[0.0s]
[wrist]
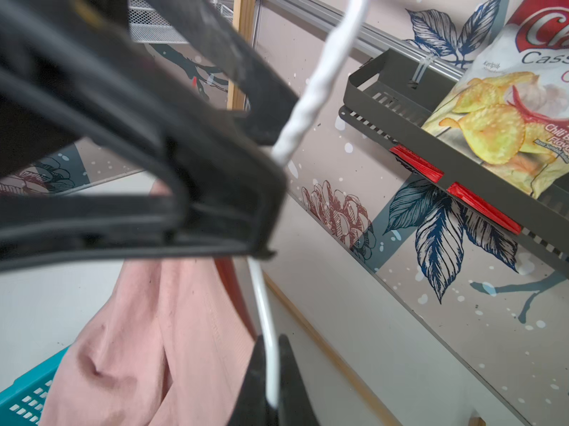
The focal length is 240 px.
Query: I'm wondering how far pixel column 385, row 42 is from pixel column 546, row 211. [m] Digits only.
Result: 0.331
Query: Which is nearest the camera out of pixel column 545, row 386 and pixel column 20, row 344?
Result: pixel column 20, row 344
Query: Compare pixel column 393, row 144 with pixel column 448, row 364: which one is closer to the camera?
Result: pixel column 393, row 144
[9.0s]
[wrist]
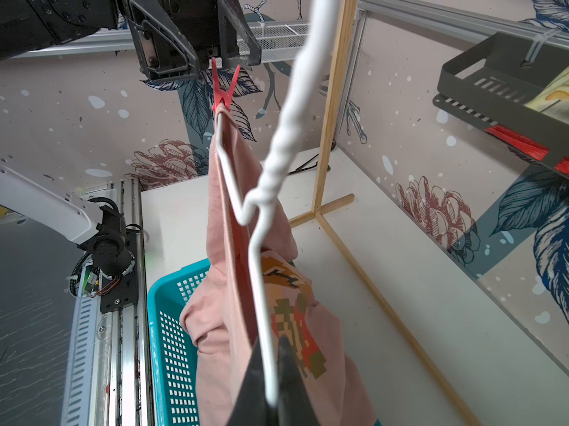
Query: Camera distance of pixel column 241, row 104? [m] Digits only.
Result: 0.752
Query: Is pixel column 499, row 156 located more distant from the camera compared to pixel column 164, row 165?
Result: Nope.
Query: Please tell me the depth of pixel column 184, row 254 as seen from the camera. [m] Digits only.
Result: 0.585
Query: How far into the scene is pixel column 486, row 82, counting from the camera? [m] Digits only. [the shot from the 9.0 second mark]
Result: 0.445
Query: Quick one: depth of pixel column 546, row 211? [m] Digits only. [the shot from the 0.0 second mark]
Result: 0.280
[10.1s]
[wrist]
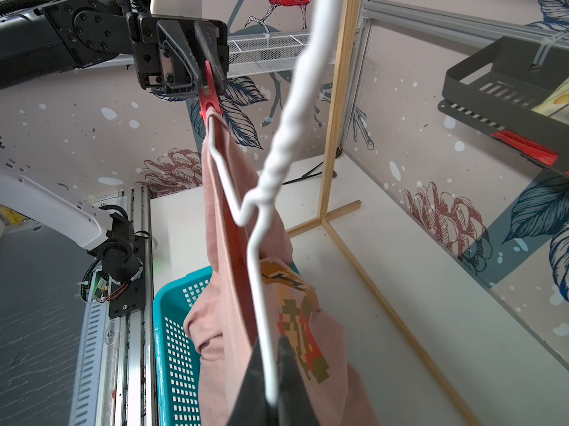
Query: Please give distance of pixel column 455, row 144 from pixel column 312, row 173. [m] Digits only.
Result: 0.395
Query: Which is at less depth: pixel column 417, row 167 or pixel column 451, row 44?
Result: pixel column 451, row 44
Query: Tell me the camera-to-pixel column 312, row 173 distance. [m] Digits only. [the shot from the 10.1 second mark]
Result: 0.841
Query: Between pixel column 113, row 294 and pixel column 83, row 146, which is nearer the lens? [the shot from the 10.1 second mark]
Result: pixel column 113, row 294
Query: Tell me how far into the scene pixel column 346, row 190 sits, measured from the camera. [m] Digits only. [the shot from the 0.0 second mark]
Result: 0.659
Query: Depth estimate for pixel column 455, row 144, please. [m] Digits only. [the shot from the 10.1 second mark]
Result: 0.607
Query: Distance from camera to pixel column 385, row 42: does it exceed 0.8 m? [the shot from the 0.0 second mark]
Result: Nope.
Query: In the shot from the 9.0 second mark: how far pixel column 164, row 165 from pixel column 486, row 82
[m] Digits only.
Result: 0.821
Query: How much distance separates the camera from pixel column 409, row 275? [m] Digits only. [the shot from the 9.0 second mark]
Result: 0.591
